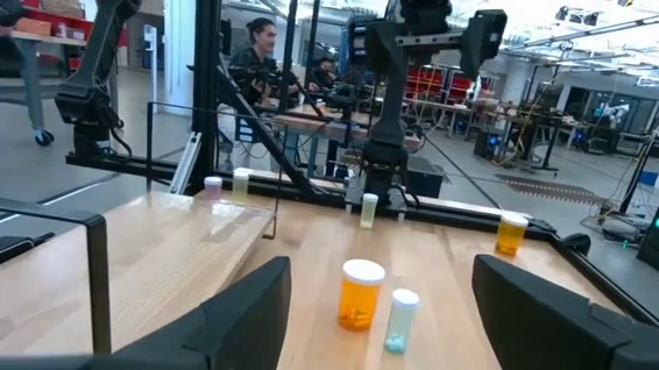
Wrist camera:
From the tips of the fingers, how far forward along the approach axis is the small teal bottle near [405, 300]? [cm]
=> 21.8
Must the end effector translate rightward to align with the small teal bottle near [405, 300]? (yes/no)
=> yes
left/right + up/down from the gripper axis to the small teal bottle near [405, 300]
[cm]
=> right 3.9, down 15.9
